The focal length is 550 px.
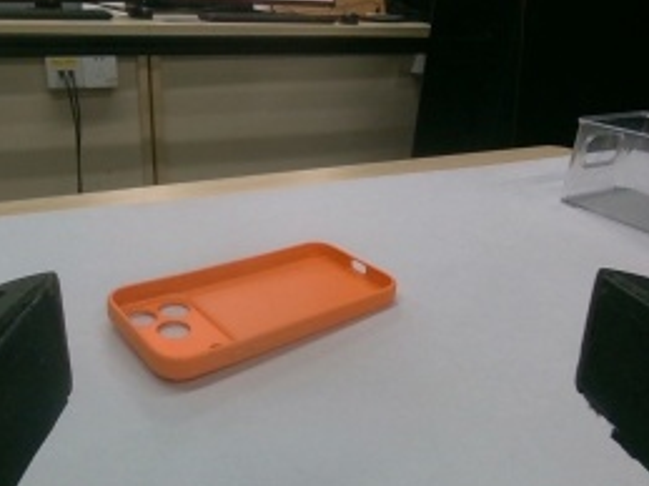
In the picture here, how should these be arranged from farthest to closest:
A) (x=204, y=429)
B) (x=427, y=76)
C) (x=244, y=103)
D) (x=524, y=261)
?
1. (x=244, y=103)
2. (x=427, y=76)
3. (x=524, y=261)
4. (x=204, y=429)

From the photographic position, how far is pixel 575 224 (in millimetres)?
462

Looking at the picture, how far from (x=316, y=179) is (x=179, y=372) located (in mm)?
384

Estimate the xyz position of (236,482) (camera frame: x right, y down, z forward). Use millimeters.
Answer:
(-32, 87, 192)

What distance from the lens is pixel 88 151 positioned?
141.2 centimetres

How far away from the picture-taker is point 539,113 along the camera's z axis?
1525 mm

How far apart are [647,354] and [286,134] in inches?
67.59

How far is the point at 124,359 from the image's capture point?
0.249 meters

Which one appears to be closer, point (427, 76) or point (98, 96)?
point (98, 96)

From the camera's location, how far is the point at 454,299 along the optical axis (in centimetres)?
33.0

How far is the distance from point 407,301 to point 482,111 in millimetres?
1368

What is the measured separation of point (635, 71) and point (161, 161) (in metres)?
1.204

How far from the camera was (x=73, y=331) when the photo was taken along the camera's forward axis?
0.265 m

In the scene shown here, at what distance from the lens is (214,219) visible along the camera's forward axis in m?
0.411

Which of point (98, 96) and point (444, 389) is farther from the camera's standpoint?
point (98, 96)

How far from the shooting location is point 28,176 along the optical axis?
53.03 inches

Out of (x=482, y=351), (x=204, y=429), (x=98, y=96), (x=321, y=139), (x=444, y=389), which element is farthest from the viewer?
(x=321, y=139)

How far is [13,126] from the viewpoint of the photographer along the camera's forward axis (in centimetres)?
128.6

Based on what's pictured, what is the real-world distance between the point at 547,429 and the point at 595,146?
0.312m

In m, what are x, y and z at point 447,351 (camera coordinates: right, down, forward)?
(0.061, 0.055, 0.278)

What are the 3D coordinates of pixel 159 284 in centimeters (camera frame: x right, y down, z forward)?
(-9.2, 2.3, 29.3)

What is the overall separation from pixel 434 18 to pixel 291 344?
134.4cm

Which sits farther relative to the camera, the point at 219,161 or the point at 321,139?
the point at 321,139
